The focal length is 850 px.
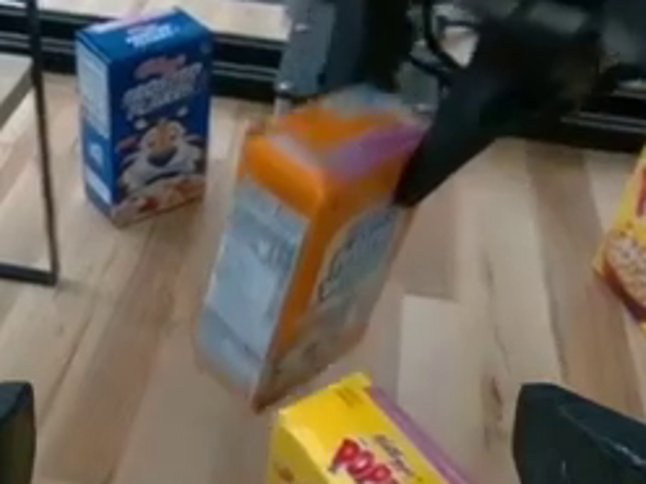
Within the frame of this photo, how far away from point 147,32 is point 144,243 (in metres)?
0.13

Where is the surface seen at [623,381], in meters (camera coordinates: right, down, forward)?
(0.165, 0.079, 0.494)

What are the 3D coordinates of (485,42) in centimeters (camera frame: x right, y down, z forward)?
(5.3, -6.6, 29.5)

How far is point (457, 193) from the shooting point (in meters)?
0.62

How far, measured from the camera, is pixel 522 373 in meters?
0.49

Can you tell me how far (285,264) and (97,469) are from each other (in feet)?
0.55

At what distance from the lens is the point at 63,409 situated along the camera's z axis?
0.42 m

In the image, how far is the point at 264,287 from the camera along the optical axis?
12.52 inches

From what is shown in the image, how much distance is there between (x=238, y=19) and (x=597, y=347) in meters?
0.45

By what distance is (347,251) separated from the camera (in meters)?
0.32

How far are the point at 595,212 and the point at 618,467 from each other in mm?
558

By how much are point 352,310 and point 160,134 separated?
0.713ft

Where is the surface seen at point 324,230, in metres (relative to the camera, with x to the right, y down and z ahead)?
(-0.001, -0.004, 0.294)

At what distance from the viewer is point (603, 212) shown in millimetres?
622

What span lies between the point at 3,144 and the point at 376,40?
36.8 centimetres

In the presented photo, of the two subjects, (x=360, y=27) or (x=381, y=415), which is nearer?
(x=381, y=415)

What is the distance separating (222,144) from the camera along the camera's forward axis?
2.076 ft

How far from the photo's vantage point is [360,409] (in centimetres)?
28.4

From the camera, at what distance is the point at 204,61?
0.51m
